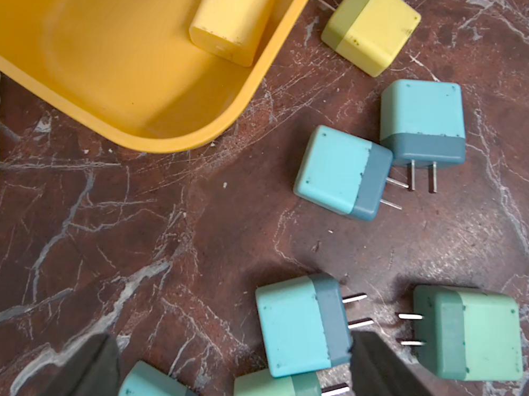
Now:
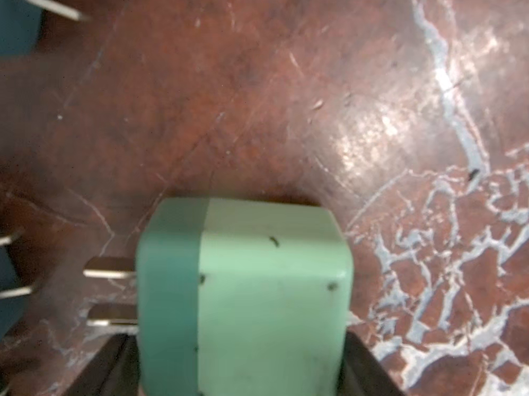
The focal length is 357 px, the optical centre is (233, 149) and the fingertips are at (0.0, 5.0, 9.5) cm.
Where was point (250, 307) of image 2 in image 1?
[481, 319]
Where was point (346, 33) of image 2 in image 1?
[480, 217]
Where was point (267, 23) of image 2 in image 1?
[451, 212]
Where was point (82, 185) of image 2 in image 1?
[371, 278]
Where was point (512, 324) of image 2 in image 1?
out of view
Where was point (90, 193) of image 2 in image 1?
[375, 282]
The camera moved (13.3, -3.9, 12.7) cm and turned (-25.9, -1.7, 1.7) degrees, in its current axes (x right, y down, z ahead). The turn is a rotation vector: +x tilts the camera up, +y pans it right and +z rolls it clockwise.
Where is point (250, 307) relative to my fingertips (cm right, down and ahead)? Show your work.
Match in image 1: (481, 319)
Lens distortion: small
With the camera's turn undone = (481, 319) rotated by (25.9, 1.7, -1.7) degrees = (475, 141)
Parallax in x = 475 - 250 = 225 px
Pixels from centre = 475 - 233 = 242 px
Depth = (focal length · move right - pixels from centre · move ahead) / parallax = (357 · 13.3 - 242 · 12.7) / 225 = (4748.1 - 3073.4) / 225 = 1674.7 / 225 = 7.4 cm
Right of the camera ≈ 0.4 cm
Down from the camera ≈ 3.1 cm
Offset = (right, down, depth) - fingertips = (0.4, 3.1, 7.4) - (0.0, 5.0, 9.5) = (0.4, -1.9, -2.1) cm
Between the fingers? no
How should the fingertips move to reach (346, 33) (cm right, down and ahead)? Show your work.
Match in image 1: (480, 217)
Lens distortion: small
With the camera's turn undone = (480, 217) rotated by (25.9, 1.7, -1.7) degrees = (501, 44)
Parallax in x = 501 - 346 = 155 px
Pixels from centre = 501 - 233 = 268 px
Depth = (focal length · move right - pixels from centre · move ahead) / parallax = (357 · 13.3 - 268 · 12.7) / 155 = (4748.1 - 3403.6) / 155 = 1344.5 / 155 = 8.7 cm
Right of the camera = (x - centre x) · depth / focal length = (346 - 233) · 8.7 / 357 = 2.8 cm
Down from the camera = (y - centre y) · depth / focal length = (33 - 149) · 8.7 / 357 = -2.8 cm
Offset = (right, down, depth) - fingertips = (2.8, -2.8, 8.7) - (0.0, 5.0, 9.5) = (2.8, -7.8, -0.8) cm
Between the fingers? no
